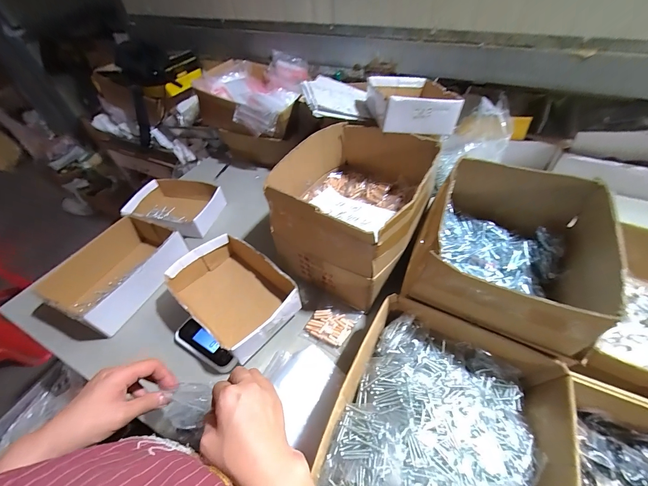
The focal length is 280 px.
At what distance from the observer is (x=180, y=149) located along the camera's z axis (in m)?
1.117

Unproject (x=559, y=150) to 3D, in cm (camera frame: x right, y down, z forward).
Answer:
(69.1, -27.0, 81.3)

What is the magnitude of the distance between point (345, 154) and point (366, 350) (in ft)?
1.551

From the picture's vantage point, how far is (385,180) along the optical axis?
0.750 m

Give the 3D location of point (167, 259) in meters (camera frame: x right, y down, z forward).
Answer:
(-0.362, 0.038, 0.644)

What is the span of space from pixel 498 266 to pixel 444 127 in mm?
319

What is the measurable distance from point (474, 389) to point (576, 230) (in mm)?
381

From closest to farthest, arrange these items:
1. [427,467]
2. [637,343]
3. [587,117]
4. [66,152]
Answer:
[427,467] → [637,343] → [587,117] → [66,152]

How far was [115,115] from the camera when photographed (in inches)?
50.08

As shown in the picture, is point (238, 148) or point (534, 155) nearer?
point (534, 155)

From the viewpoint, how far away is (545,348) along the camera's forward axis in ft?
1.331

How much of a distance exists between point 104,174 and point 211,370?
2291 mm

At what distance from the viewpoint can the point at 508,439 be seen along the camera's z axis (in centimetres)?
37.8

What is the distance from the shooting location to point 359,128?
0.646 m

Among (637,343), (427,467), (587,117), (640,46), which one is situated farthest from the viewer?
(587,117)

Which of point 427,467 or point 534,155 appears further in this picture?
point 534,155

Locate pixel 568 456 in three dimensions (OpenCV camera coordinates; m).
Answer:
(0.295, 0.258, 0.335)

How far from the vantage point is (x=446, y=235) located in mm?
620

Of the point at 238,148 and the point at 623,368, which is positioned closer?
the point at 623,368

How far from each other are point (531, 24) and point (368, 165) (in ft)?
1.880

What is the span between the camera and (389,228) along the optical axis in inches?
17.14

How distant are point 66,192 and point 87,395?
2.592 metres

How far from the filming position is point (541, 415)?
40.1 centimetres
